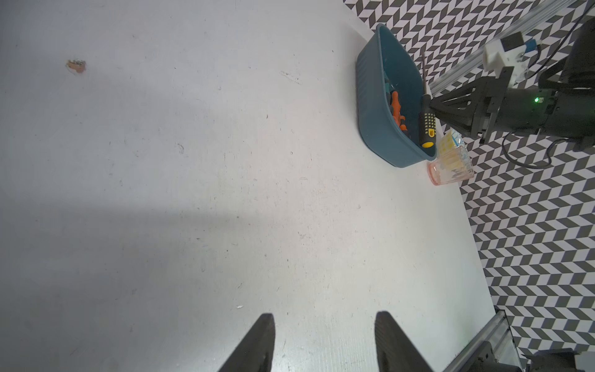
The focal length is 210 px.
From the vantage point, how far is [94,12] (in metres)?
0.169

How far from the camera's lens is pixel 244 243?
0.622 feet

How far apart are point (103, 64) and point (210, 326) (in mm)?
207

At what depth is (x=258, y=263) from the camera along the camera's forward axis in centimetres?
19.2

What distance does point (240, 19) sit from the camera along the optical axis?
0.896 ft

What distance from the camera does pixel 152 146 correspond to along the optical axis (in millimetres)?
166

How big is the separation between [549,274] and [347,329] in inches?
25.57

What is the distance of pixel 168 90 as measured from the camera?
0.615ft

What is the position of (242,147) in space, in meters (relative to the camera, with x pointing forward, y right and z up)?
(0.218, -0.071, 0.046)

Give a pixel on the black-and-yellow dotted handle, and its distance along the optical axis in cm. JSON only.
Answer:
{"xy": [426, 129], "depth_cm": 38.7}

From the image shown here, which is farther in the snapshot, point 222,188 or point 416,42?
point 416,42

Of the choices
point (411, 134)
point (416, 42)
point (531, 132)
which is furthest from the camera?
point (416, 42)

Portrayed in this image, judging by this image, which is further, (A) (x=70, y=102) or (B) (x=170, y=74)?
(B) (x=170, y=74)

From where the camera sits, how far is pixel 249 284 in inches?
7.16

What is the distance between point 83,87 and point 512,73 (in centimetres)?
47.8

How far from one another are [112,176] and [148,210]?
0.031 meters

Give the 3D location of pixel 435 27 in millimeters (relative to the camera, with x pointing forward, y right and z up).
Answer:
(587, 350, 443)

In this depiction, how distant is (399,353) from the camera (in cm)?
6.5
